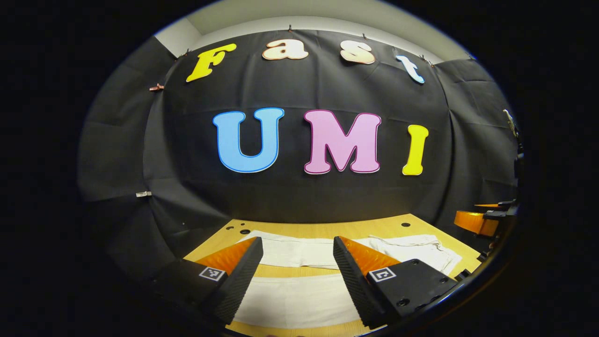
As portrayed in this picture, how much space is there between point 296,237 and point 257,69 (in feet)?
3.048

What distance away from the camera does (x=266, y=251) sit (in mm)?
516

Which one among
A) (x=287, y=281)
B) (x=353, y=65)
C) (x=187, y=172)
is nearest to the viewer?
(x=287, y=281)

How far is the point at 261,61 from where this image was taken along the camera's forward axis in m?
0.541

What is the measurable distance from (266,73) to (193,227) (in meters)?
1.031

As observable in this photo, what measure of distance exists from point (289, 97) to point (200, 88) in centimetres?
50.7

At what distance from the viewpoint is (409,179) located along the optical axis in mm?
648

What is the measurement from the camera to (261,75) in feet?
1.826

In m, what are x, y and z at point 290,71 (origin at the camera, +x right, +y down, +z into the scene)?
(-0.038, -0.540, 0.557)

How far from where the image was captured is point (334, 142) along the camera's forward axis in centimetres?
60.3

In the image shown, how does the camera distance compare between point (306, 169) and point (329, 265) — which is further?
point (306, 169)

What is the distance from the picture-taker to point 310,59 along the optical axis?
1.767ft

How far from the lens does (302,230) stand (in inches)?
27.13

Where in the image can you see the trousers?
(299, 299)

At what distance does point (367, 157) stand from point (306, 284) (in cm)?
60.9

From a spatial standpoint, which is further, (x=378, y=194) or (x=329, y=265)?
(x=378, y=194)

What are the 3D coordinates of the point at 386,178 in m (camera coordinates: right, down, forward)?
(0.434, 0.030, 0.650)

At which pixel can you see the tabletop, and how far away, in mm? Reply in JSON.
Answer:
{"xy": [327, 229], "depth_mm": 689}

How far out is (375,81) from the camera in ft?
1.727
